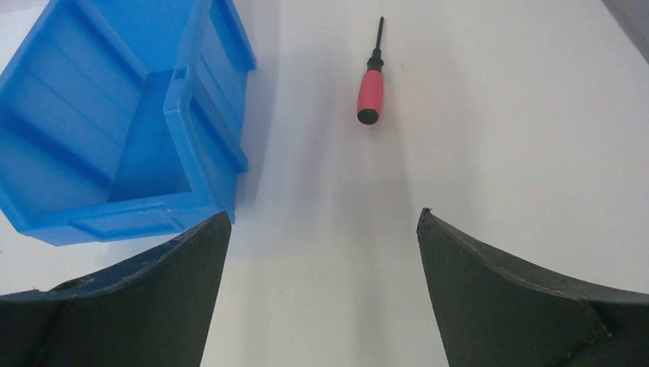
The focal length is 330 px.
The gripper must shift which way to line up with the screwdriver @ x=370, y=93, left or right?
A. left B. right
B
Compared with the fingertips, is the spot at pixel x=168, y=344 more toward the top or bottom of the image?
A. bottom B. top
A
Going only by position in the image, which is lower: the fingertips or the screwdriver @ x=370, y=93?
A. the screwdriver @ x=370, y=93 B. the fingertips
B
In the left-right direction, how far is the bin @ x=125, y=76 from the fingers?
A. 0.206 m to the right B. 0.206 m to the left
B
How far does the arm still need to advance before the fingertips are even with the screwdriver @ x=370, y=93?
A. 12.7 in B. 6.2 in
B
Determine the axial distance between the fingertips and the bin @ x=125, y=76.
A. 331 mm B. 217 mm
B
